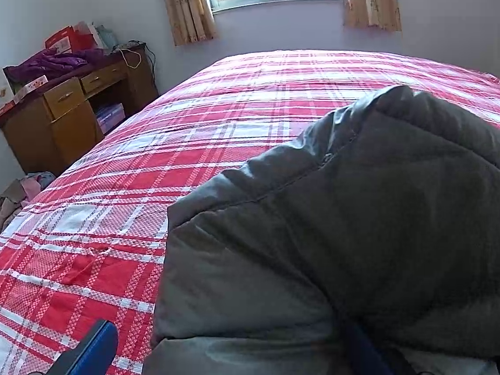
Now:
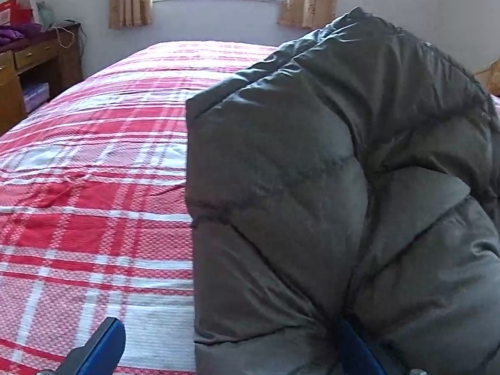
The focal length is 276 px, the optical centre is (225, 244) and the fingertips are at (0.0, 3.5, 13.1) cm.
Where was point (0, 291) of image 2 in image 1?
[25, 366]
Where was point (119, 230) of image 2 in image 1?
[125, 325]
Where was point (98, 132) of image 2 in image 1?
[132, 187]
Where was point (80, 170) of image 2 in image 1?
[104, 240]
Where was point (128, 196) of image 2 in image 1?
[142, 281]
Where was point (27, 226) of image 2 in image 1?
[50, 303]
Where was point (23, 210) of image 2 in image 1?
[49, 285]
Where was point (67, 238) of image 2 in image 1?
[80, 326]
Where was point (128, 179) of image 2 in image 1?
[148, 256]
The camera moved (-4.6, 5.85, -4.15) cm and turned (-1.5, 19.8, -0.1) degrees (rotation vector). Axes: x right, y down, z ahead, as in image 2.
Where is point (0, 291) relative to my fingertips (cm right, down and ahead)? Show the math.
In image 1: (25, 366)
Lens distortion: too large to triangulate
Depth by eye: about 13.5 cm
Right of the camera: about -14.9 cm
Down from the camera: about 3.1 cm
Offset = (right, down, depth) - fingertips = (-14.9, 3.1, 13.5) - (0.0, 3.5, 13.1) = (-14.9, -0.4, 0.4) cm
Would the fingertips close on that exact spot? no
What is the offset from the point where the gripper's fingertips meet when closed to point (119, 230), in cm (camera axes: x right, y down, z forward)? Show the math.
In image 1: (125, 325)
Lens distortion: significant, but it mostly cancels in the depth
Without the rotation = (125, 325) rotated by (1.5, -19.8, 0.1) degrees = (-3, 334)
Parallax in x = -3 - 119 = -122 px
Pixels from centre = -3 - 225 = -228 px
Depth = (focal length * move right - pixels from centre * move ahead) / parallax = (276 * (-4.6) - (-228) * (-4.15)) / (-122) = (-1269.6 - 946.2) / (-122) = -2215.8 / (-122) = 18.2 cm
Right of the camera: about -7.4 cm
Down from the camera: about -0.9 cm
Offset = (right, down, depth) - fingertips = (-7.4, -0.9, 18.2) - (0.0, 3.5, 13.1) = (-7.4, -4.4, 5.1) cm
Would the fingertips close on that exact spot? no
